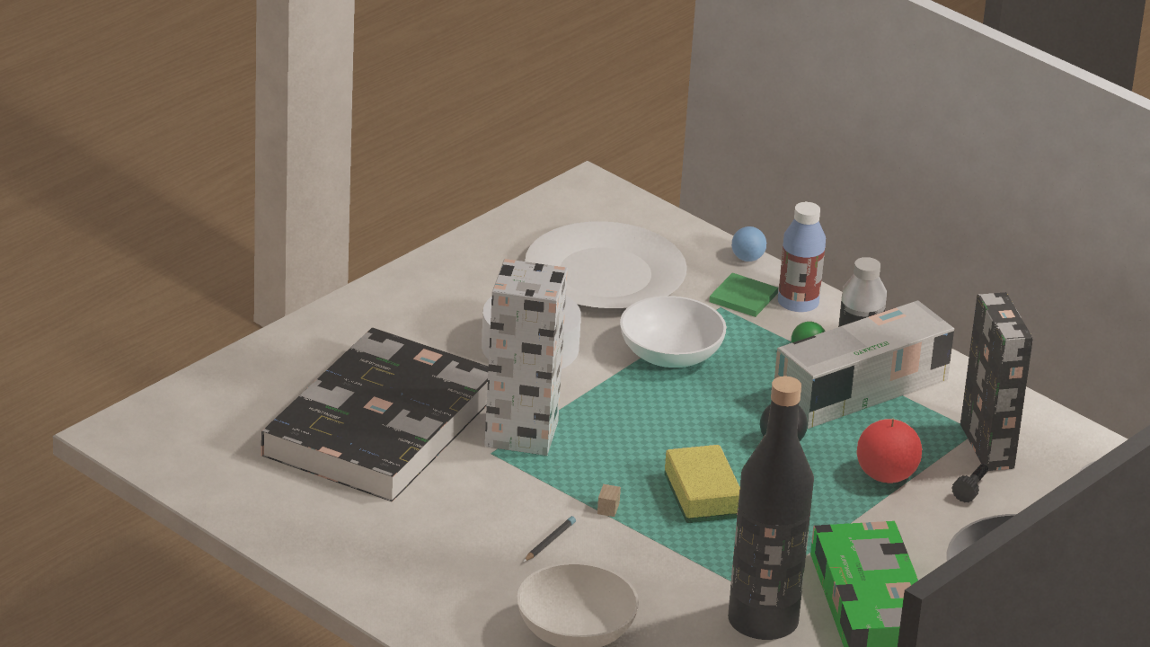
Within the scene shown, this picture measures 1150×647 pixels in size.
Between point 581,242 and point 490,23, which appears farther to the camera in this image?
point 490,23

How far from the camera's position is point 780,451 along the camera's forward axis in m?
3.93

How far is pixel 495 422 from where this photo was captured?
4.29m

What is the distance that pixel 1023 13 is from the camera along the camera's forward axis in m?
6.11

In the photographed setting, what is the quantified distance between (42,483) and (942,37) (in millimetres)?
1664

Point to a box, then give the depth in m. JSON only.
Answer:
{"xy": [526, 357], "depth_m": 4.235}

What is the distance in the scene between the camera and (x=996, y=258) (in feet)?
15.47

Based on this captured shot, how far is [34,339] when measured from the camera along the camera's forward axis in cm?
591.7

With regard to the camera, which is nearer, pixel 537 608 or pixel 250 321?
pixel 537 608

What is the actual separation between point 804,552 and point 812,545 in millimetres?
154

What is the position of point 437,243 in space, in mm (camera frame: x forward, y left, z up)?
(4666, 168, 97)

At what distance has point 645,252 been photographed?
15.288ft

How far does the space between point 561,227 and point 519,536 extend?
61.9cm

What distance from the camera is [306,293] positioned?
5.94 m

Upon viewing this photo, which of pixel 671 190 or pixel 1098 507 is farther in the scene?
pixel 671 190

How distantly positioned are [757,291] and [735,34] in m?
0.44

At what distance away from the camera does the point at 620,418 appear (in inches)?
172.15

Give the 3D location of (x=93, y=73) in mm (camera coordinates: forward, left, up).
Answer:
(6616, 833, 433)
